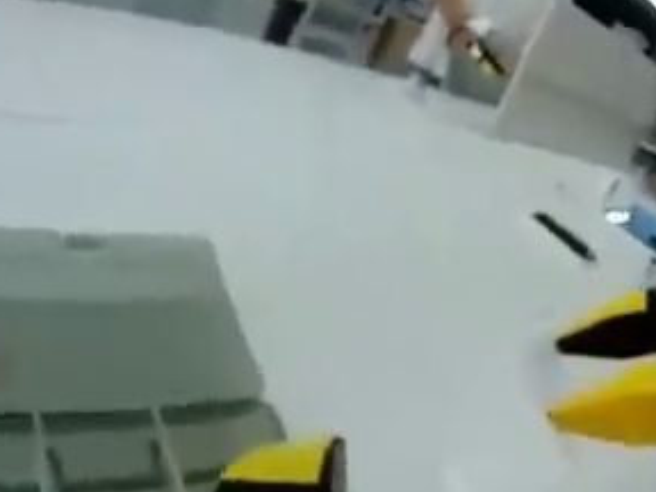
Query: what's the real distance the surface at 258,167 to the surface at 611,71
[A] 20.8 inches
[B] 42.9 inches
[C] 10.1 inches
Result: [B] 42.9 inches
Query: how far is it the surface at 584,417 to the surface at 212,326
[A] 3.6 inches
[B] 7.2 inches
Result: [B] 7.2 inches
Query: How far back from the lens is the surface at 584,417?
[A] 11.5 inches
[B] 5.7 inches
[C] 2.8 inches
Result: [B] 5.7 inches
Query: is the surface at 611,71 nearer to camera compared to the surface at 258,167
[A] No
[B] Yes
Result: [A] No
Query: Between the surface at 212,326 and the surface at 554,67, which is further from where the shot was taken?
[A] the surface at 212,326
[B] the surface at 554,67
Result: [B] the surface at 554,67
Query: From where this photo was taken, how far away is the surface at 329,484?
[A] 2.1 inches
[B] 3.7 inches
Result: [B] 3.7 inches
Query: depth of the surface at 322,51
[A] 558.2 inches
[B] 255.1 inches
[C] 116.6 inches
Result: [C] 116.6 inches
